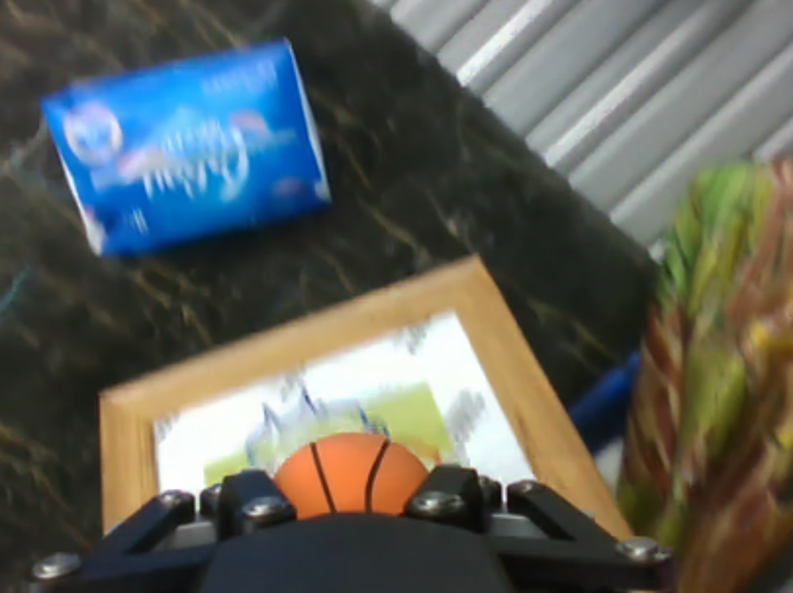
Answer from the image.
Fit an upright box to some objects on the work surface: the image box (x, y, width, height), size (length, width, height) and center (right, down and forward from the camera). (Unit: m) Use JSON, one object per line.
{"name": "wooden picture frame", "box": [100, 258, 530, 280], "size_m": [0.270, 0.098, 0.164], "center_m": [-0.046, 0.071, 0.508]}

